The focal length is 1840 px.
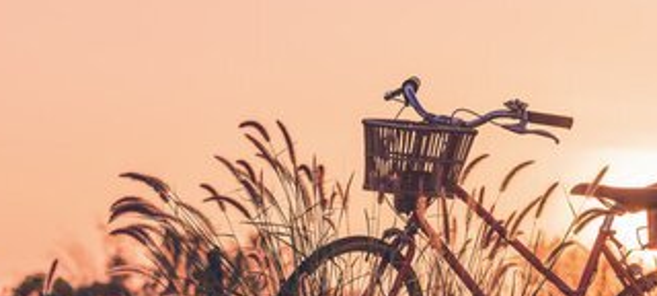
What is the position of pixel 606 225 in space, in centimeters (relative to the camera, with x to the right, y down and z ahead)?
(123, 34, 807)

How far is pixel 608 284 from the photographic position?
31.9ft

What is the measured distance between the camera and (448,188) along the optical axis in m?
7.43

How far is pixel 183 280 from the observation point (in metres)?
7.16

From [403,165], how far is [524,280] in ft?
2.19

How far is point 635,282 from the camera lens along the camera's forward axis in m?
8.00

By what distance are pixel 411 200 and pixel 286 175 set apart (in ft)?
1.88

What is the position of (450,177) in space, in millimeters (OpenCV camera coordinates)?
(493, 120, 7433)

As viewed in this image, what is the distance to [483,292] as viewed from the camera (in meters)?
7.21

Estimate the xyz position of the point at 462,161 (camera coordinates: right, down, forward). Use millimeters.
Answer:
(546, 54, 7478)

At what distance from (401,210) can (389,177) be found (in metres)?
0.20

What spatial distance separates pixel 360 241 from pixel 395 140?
448 mm

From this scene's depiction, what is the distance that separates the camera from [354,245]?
7.39 m

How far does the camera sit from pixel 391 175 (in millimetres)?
7329

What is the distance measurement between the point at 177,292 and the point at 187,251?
203 millimetres

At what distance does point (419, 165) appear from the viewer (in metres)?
7.37

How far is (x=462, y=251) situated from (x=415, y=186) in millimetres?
326

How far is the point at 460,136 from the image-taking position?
291 inches
